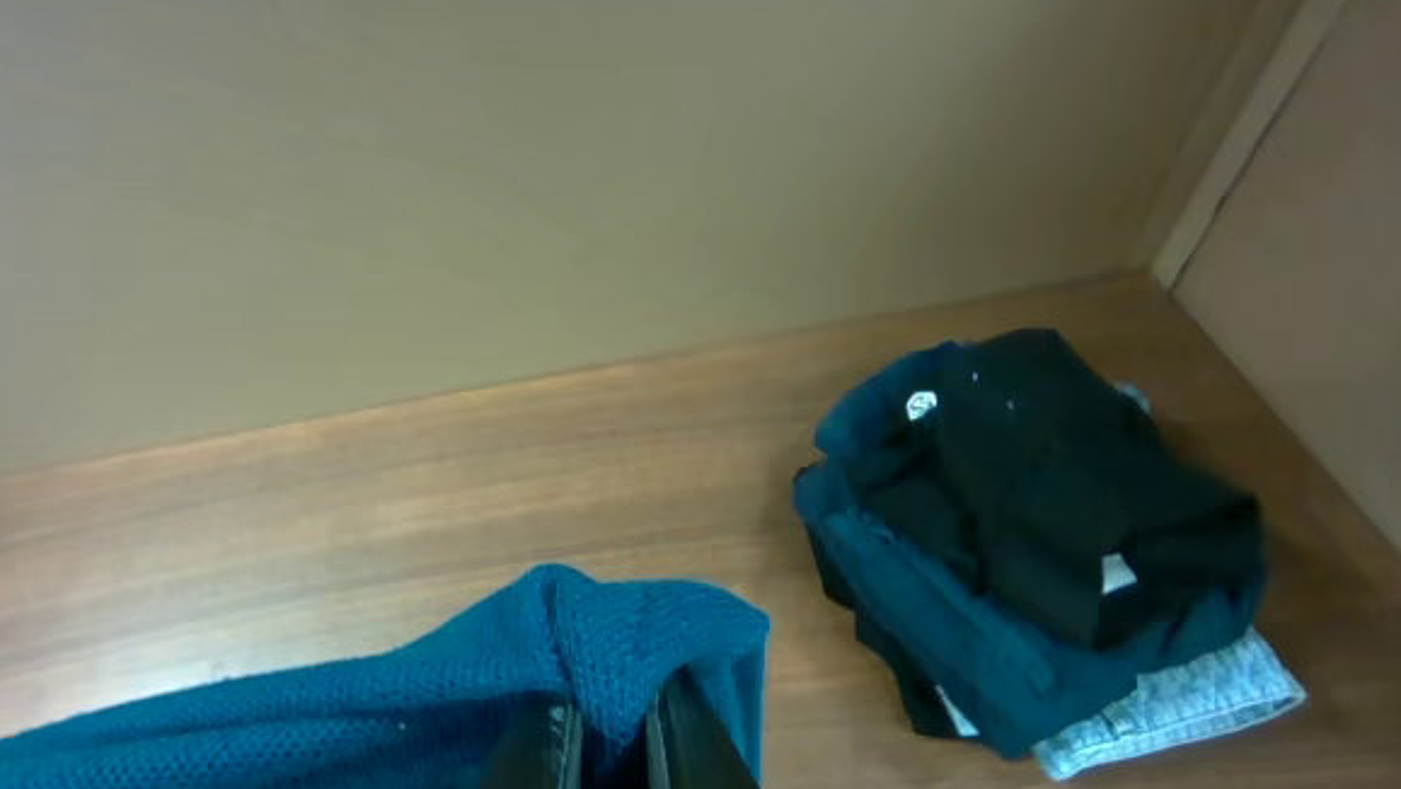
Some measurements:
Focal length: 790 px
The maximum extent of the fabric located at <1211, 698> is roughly 7 inches.
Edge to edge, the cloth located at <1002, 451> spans 10 inches.
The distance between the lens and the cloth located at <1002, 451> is 21 inches.
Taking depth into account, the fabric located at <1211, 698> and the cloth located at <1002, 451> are 8 inches apart.
